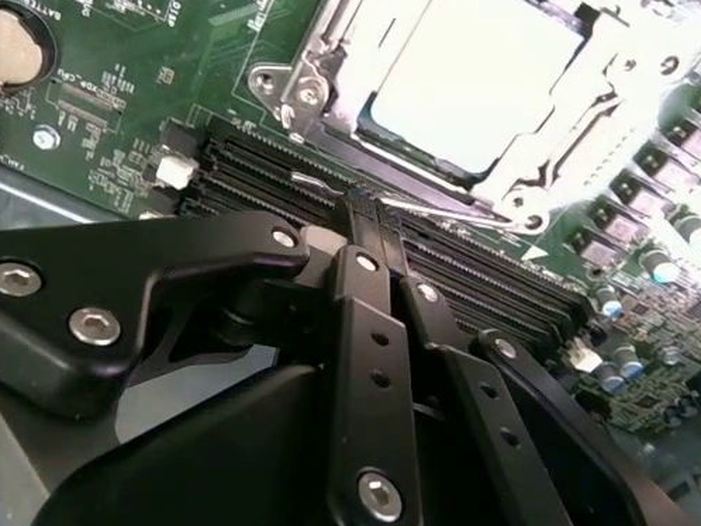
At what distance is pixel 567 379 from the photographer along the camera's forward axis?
0.197m

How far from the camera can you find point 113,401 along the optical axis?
0.072 m

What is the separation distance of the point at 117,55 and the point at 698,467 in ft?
0.809

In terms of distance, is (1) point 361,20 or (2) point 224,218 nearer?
(2) point 224,218

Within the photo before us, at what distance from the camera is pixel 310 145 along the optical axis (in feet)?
0.539

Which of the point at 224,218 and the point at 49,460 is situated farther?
the point at 224,218

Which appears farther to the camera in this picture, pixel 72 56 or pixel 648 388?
pixel 648 388

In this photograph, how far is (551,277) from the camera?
0.195 m

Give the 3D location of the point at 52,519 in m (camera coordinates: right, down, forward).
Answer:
(-0.029, 0.025, 0.052)

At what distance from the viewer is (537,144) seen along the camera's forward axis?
160 millimetres

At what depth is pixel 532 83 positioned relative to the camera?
0.149m

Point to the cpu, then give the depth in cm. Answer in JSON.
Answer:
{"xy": [476, 61], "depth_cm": 14.5}

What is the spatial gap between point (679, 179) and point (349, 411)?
0.140 metres

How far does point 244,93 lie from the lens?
0.157m

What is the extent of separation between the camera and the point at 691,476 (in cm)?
20.3

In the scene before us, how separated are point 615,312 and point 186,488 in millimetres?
170

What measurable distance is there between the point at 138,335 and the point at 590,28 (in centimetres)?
13.3

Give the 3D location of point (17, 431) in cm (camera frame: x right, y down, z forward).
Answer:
(-4.0, 2.0, 6.4)

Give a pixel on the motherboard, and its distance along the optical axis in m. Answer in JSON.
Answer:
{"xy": [124, 11], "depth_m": 0.144}
